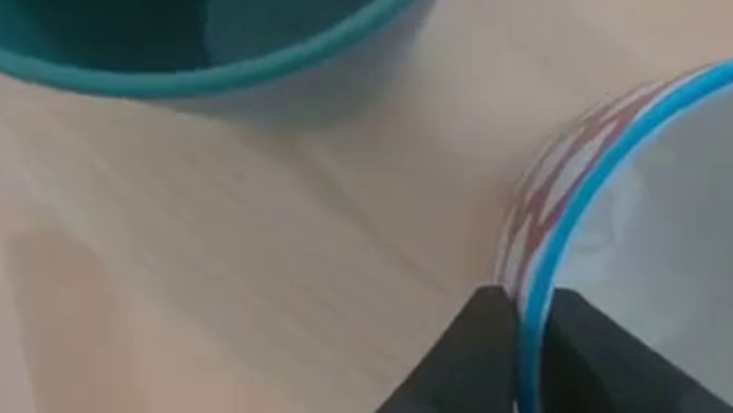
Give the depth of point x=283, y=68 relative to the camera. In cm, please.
7.7
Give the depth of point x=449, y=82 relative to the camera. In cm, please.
19.6
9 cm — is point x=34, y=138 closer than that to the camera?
no
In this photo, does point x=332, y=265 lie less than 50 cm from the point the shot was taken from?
yes
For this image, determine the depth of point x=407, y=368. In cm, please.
19.5
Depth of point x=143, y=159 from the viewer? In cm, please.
20.3
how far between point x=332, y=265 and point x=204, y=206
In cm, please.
3.8
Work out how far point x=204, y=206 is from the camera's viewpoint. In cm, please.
20.1
